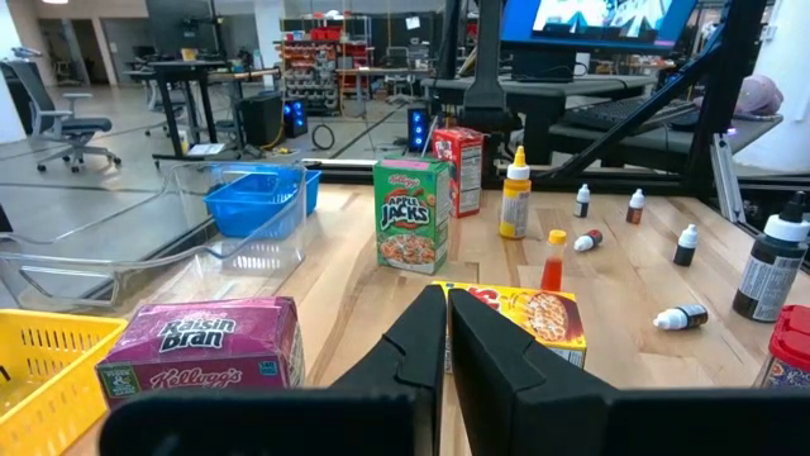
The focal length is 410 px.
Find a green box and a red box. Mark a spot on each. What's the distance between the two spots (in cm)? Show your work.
Green box: at (411, 181), depth ≈ 45.3 cm
Red box: at (457, 141), depth ≈ 60.1 cm
Offset in the image plane ≈ 10.3 cm
Depth offset = 60.1 − 45.3 = 14.8 cm
Distance = √(offset in the image plane² + depth offset²) = √(10.3² + 14.8²) = 18.0 cm
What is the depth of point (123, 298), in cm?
38.6
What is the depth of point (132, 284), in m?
0.40
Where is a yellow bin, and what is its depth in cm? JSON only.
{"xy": [55, 343], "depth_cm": 32.9}
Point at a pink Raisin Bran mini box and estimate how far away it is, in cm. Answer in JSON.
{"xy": [218, 343], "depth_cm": 17.7}
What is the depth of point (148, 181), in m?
2.68
